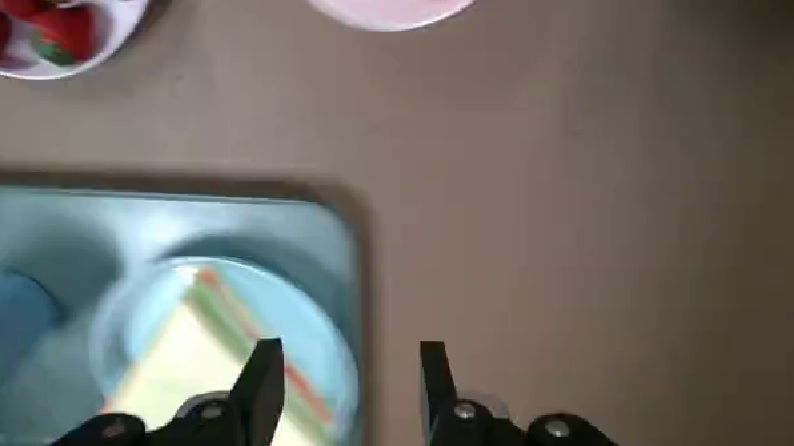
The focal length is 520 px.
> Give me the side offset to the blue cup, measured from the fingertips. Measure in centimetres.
24.6 centimetres left
